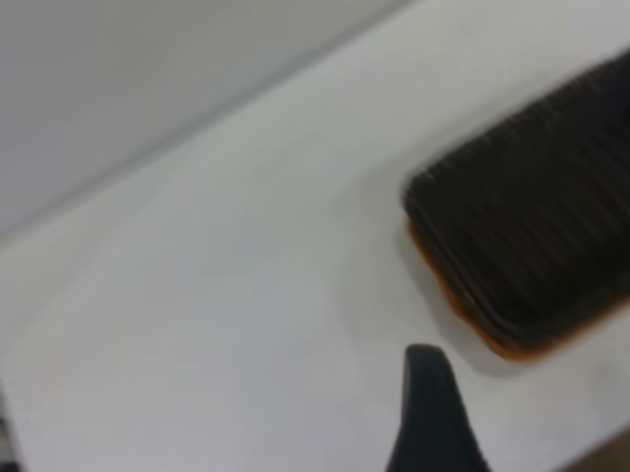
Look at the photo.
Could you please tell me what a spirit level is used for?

Checking whether a surface is level or plumb

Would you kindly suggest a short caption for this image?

Blurry close-up from a gripper camera

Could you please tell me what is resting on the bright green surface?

The surface is actually white or pale grey.

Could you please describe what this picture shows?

It is a blurry view of a pale surface with a dark, ribbed-looking object with an orange-brown lower edge at the right, and a dark finger-like shape at the bottom.

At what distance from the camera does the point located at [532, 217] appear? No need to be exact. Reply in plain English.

Measured from the camera, the point located at [532, 217] is 22 inches away.

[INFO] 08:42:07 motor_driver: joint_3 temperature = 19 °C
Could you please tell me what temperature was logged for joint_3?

The logged temperature for joint_3 was 19 °C.

